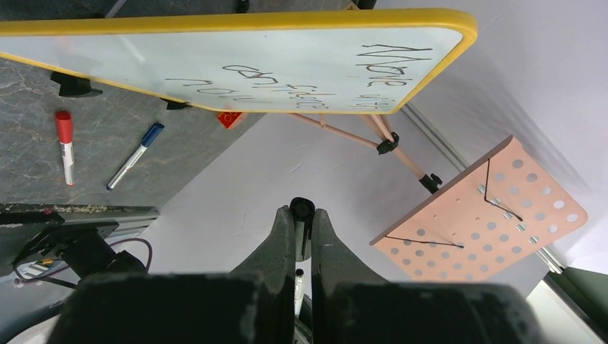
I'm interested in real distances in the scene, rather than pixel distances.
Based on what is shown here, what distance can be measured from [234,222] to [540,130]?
2.471 ft

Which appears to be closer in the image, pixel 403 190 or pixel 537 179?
pixel 537 179

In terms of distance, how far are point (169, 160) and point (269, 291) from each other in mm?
614

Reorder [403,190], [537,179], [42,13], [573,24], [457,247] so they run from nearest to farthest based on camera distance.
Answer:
[42,13] < [573,24] < [537,179] < [457,247] < [403,190]

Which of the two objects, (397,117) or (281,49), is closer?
(281,49)

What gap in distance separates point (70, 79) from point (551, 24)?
635 millimetres

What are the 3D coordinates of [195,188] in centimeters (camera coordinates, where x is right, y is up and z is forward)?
(-31.3, -4.2, 85.3)

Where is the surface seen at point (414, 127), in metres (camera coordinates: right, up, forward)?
(0.314, 0.138, 0.922)

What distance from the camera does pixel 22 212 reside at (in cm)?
38.3

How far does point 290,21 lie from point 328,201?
757 millimetres

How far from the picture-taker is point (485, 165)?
654 millimetres

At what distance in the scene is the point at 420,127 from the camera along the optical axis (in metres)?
0.92

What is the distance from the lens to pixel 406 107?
907mm

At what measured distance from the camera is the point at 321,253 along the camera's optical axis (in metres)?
0.09

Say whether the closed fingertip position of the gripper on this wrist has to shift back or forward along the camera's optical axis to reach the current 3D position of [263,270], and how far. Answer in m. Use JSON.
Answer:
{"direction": "back", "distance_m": 0.073}

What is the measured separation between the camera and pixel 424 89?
2.689 ft

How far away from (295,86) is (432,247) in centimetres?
63.4

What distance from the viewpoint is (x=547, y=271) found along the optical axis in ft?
3.04

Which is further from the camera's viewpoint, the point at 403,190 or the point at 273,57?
the point at 403,190

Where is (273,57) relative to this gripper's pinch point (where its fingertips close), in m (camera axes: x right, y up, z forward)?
(-0.019, 0.088, 0.036)

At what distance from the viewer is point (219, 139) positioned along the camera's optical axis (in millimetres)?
727

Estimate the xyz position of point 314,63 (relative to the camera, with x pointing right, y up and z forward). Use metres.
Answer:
(0.003, 0.069, 0.195)

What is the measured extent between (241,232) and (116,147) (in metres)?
0.48

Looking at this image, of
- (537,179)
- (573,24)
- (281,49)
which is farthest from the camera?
(537,179)

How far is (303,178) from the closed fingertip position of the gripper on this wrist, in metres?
0.72

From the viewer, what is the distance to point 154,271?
832 millimetres

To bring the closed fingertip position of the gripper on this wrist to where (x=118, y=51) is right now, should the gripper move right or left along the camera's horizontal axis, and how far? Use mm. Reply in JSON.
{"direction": "left", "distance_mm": 109}
